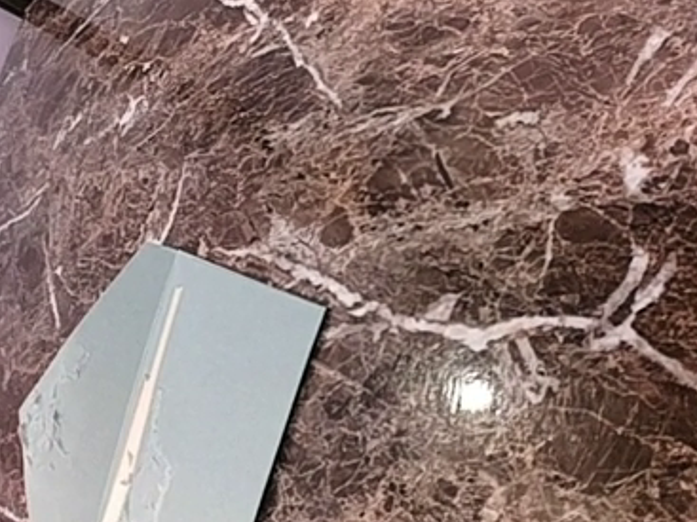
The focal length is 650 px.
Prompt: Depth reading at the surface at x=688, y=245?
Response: Roughly 6.3 inches

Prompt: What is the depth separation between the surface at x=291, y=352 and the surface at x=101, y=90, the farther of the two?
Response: Roughly 7.9 inches

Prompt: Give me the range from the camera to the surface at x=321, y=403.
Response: Roughly 9.1 inches

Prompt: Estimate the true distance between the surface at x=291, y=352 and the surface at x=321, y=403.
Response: Roughly 1.0 inches

